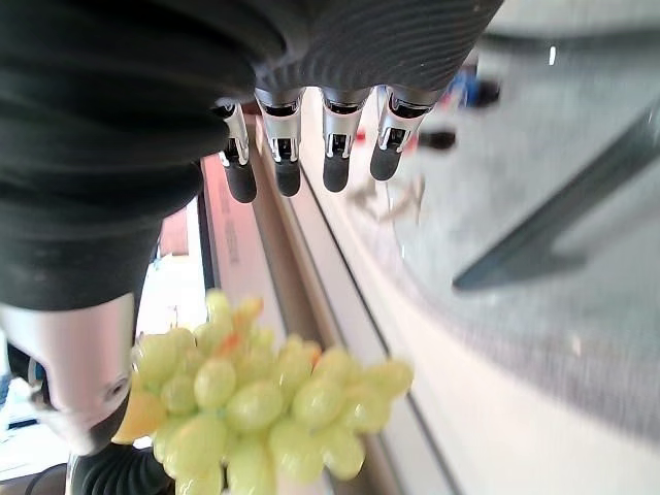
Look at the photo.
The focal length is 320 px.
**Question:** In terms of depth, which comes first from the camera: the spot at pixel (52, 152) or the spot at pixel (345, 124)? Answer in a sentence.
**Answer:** Comparing the spot at pixel (52, 152) and the spot at pixel (345, 124), the smaller distance from the camera belongs to the spot at pixel (52, 152).

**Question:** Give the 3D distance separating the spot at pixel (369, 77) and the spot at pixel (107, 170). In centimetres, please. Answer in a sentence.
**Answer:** The 3D distance between the spot at pixel (369, 77) and the spot at pixel (107, 170) comes to 7 centimeters.

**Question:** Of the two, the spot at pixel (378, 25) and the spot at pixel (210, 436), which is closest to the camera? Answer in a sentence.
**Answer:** Between the spot at pixel (378, 25) and the spot at pixel (210, 436), the one that comes first in depth is the spot at pixel (378, 25).

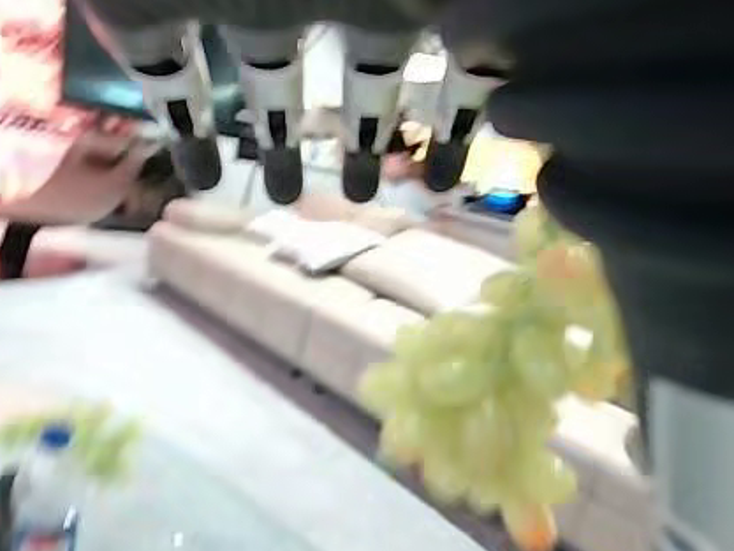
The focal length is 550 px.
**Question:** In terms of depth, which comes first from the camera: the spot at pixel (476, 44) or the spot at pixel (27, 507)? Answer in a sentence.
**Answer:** Comparing the spot at pixel (476, 44) and the spot at pixel (27, 507), the smaller distance from the camera belongs to the spot at pixel (476, 44).

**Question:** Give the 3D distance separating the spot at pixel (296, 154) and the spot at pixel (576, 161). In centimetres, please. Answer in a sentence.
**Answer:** The 3D distance between the spot at pixel (296, 154) and the spot at pixel (576, 161) comes to 9 centimeters.

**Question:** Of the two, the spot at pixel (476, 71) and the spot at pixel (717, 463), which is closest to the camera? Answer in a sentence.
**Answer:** Between the spot at pixel (476, 71) and the spot at pixel (717, 463), the one that comes first in depth is the spot at pixel (717, 463).

